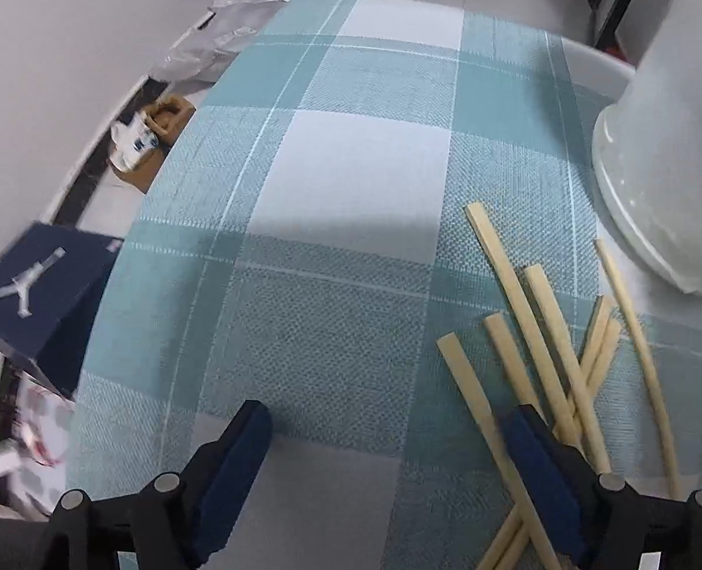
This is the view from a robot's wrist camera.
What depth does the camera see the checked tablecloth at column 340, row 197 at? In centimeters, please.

15 cm

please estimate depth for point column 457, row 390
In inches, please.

5 in

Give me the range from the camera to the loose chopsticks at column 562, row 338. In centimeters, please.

12 cm

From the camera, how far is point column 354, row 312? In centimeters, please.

13 cm

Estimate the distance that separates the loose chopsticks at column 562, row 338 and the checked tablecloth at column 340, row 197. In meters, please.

0.10 m

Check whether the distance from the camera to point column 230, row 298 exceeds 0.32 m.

no

